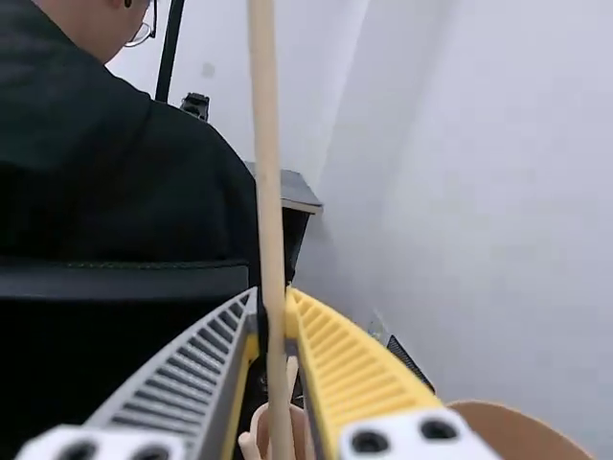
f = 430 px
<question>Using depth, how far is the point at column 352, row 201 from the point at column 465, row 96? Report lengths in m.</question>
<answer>~0.50m.</answer>
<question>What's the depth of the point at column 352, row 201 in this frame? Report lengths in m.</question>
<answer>~1.43m.</answer>
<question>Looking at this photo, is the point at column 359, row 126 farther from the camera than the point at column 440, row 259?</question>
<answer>Yes.</answer>
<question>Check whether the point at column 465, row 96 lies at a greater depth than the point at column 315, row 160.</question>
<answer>No.</answer>
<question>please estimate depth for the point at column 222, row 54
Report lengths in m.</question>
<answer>~1.54m.</answer>
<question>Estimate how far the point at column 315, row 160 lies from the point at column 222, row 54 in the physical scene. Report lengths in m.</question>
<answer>~0.50m.</answer>
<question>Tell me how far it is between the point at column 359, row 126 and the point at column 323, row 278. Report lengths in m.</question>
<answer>~0.55m.</answer>
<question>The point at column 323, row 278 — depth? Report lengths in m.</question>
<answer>~1.56m.</answer>
